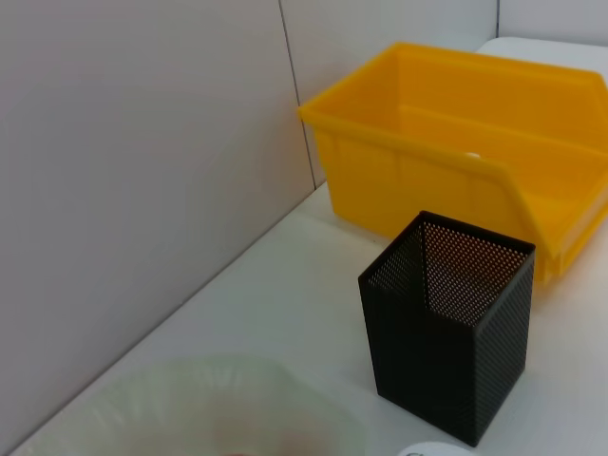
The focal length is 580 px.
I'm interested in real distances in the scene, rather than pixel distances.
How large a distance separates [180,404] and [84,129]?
187 mm

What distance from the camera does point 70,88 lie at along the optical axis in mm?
363

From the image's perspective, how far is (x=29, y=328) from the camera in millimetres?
391

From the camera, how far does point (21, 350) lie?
0.391m

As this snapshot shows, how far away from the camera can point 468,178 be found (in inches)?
15.48

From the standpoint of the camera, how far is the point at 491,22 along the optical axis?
786 mm

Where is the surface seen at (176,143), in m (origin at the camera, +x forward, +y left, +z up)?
(0.439, 0.091, 0.065)

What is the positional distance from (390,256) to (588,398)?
15.4cm

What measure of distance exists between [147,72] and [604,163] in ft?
1.149

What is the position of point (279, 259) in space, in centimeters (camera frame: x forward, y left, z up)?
(51.7, 1.6, -2.7)

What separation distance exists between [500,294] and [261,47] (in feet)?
0.946

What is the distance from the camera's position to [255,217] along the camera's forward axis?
1.753 feet

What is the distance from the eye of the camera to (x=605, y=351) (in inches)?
15.25

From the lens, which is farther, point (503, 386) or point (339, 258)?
point (339, 258)

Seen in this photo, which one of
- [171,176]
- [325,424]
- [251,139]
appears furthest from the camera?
[251,139]

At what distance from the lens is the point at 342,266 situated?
496mm

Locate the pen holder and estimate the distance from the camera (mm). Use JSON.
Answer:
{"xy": [447, 337], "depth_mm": 301}

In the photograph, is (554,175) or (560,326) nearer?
(560,326)
